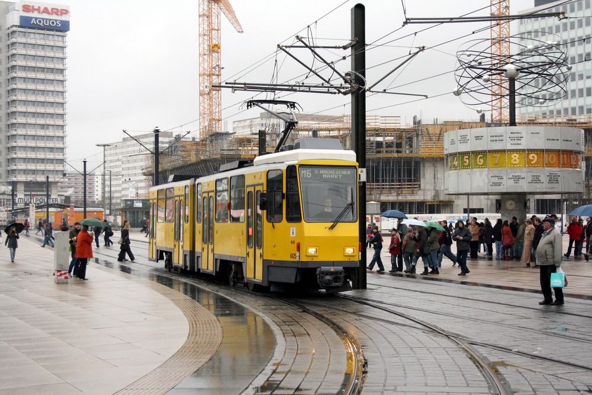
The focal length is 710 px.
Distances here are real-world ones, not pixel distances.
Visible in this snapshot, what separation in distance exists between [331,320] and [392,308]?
2091 millimetres

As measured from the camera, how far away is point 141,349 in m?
9.72

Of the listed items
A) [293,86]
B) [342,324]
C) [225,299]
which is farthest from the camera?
[293,86]

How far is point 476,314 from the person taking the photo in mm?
13312

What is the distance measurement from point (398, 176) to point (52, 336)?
222 feet

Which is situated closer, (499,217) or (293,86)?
(293,86)

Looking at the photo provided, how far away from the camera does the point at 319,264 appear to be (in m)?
15.4

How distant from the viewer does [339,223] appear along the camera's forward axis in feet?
51.7

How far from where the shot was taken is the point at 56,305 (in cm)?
1505

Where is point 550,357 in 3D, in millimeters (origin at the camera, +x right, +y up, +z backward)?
(3227, -2036, -9023)

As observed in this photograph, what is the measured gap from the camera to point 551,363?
342 inches

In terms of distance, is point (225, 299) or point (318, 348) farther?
point (225, 299)

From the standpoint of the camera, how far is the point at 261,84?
2138 cm

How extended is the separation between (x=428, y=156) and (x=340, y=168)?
6065 cm

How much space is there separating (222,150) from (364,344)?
231ft

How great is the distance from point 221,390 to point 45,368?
8.25 feet

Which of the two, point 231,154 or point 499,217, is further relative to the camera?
point 231,154

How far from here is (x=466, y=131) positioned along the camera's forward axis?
103ft

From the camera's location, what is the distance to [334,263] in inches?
614

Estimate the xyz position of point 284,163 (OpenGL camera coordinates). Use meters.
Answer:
(-0.26, 0.77, -15.88)

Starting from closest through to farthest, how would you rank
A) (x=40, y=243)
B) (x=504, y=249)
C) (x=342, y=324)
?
(x=342, y=324), (x=504, y=249), (x=40, y=243)

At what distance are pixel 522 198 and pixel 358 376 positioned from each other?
24705mm

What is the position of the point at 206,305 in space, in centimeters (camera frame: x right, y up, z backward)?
(-191, -230, -1517)
